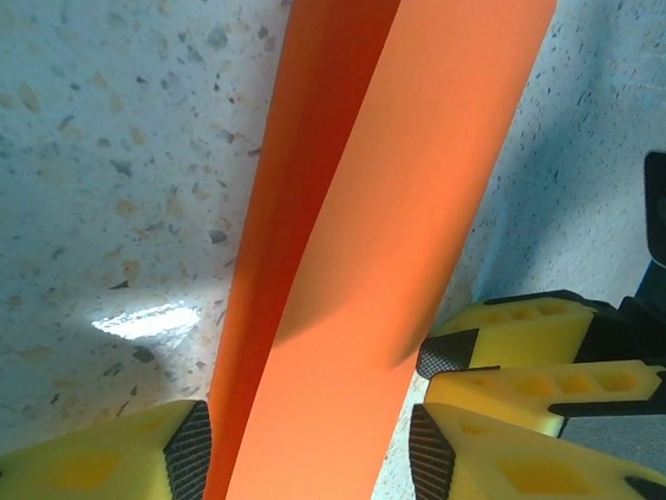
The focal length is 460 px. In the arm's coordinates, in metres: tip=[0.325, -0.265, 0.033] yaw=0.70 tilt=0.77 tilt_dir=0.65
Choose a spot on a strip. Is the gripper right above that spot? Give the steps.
Strip: pixel (398, 206)
Spot straight below the gripper: (255, 377)
Offset right in the picture ≈ 0.047 m
Offset up in the picture ≈ 0.029 m
Picture right, in the arm's axes = (cos(yaw), sin(yaw)) = (cos(0.70), sin(0.70)) = (0.765, 0.644)
Picture up, in the arm's axes = (-sin(yaw), cos(yaw)) = (-0.644, 0.765)
Move = offset right · picture right + offset up · picture up = 0.047 · (0.765, 0.644) + 0.029 · (-0.644, 0.765) = (0.017, 0.052) m
New position = tip + move = (0.325, -0.265) + (0.017, 0.052) = (0.342, -0.213) m
Distance to move = √(0.017² + 0.052²) = 0.055 m
Lined up (within 0.02 m)? 0.055 ≥ 0.02, so no
